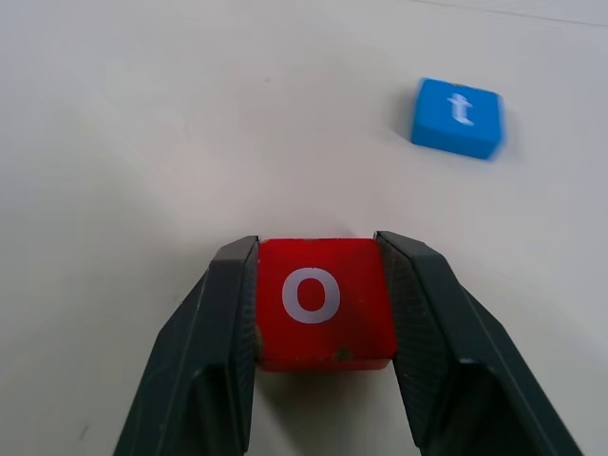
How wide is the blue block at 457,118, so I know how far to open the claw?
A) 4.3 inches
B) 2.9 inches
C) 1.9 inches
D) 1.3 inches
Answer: D) 1.3 inches
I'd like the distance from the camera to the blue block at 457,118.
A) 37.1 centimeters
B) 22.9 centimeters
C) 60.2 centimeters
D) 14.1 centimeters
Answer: D) 14.1 centimeters
